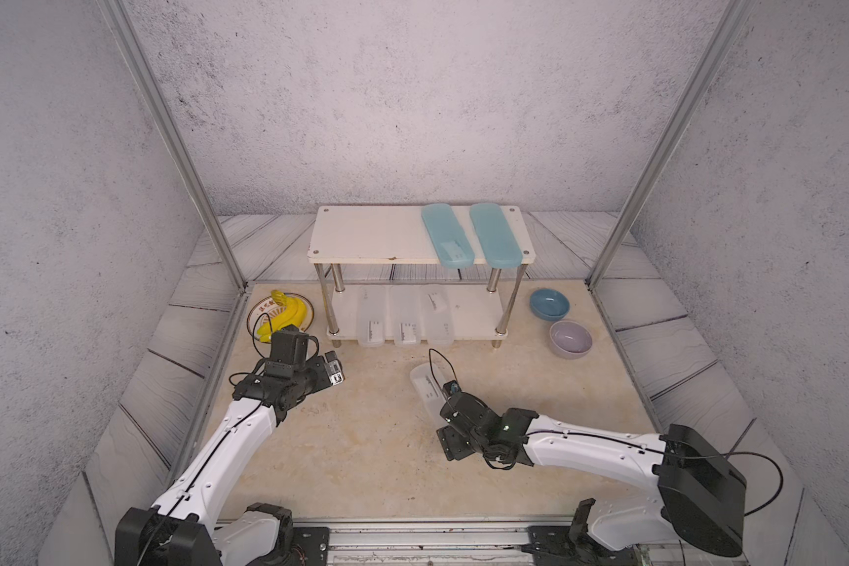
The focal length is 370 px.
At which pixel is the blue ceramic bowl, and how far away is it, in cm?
(548, 303), 114.8 cm
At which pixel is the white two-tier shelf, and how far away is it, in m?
(393, 235), 0.860 m
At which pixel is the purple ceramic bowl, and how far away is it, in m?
(570, 340), 1.050 m
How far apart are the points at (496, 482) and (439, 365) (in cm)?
32.5
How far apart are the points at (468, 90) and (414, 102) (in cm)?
12.3
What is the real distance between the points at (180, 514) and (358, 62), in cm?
86.4
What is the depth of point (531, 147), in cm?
93.6
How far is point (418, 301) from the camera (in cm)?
109.8
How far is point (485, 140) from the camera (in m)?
0.923
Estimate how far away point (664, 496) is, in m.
0.429
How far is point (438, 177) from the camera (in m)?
1.000
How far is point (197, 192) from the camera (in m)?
0.993
